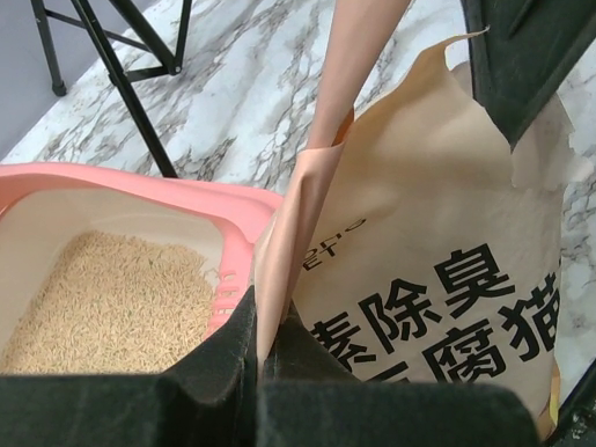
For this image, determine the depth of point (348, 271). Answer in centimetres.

About 14.6 centimetres.

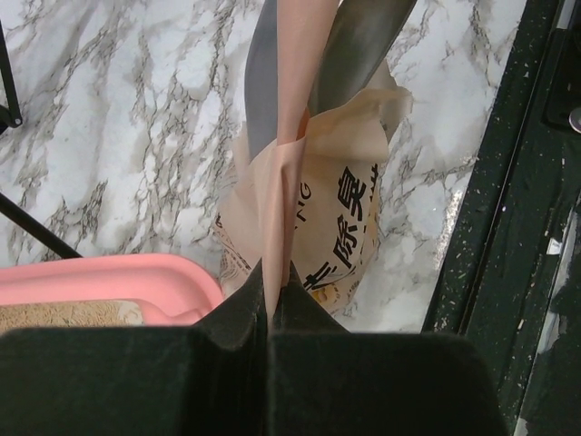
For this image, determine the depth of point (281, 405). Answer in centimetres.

About 3.0 centimetres.

